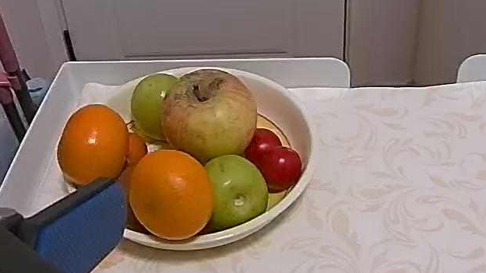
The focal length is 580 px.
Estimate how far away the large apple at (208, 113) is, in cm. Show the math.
Physical size ~ 7.0 cm
Endpoints: (167, 93), (252, 134)
Size in pixels = sqrt((252 - 167)**2 + (134 - 93)**2) = 94 px
Depth = focal length * physical size / size in pixels = 580 * 7.0 / 94 = 43.2 cm
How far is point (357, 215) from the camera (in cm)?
42.6
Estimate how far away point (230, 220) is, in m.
0.381
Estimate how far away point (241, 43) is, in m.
1.554
